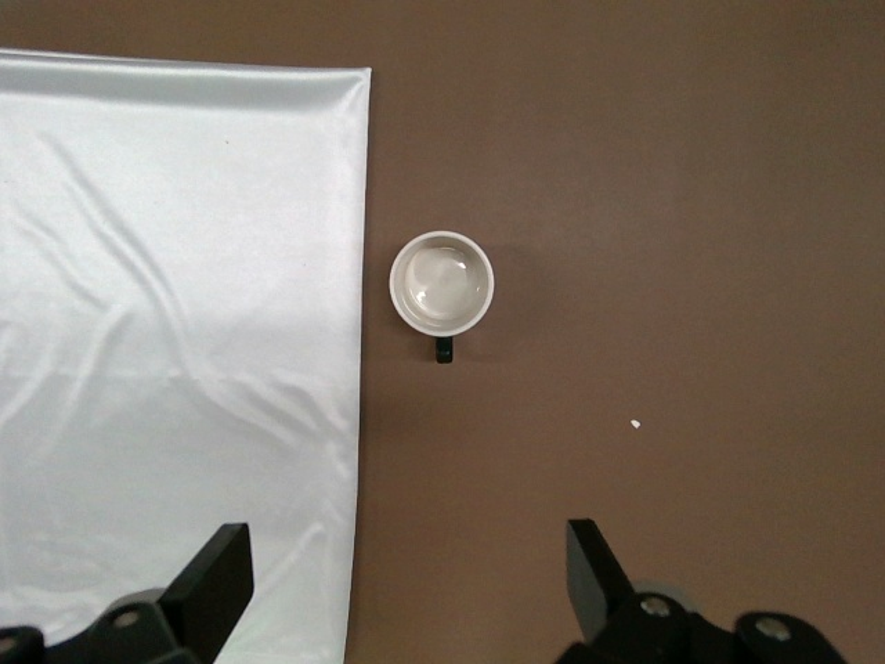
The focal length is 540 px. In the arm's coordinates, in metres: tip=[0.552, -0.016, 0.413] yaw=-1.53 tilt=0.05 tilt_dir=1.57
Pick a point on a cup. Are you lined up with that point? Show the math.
Cup: pixel (440, 273)
Spot straight below the gripper: (448, 354)
Gap right in the image ≈ -0.010 m
Gap up in the image ≈ 0.077 m
Image right, in the arm's axes = (cos(yaw), sin(yaw)) = (cos(-1.53), sin(-1.53)) = (0.041, -0.999)
Image up, in the arm's axes = (-sin(yaw), cos(yaw)) = (0.999, 0.041)
Move = gap right * image right + gap up * image up = -0.010 * (0.041, -0.999) + 0.077 * (0.999, 0.041) = (0.077, 0.013) m
Target = tip + move = (0.552, -0.016) + (0.077, 0.013) = (0.629, -0.003) m
Length of the move = sqrt(0.077^2 + 0.013^2) = 0.078 m
Lined up (within 0.02 m)? 0.078 >= 0.02, so no
